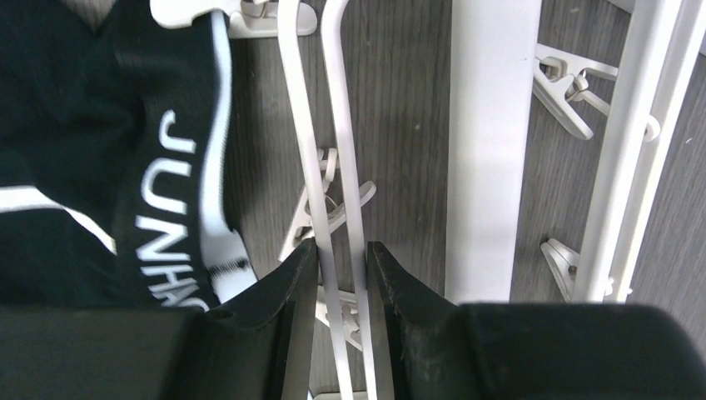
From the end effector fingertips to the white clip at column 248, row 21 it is 0.094 m.
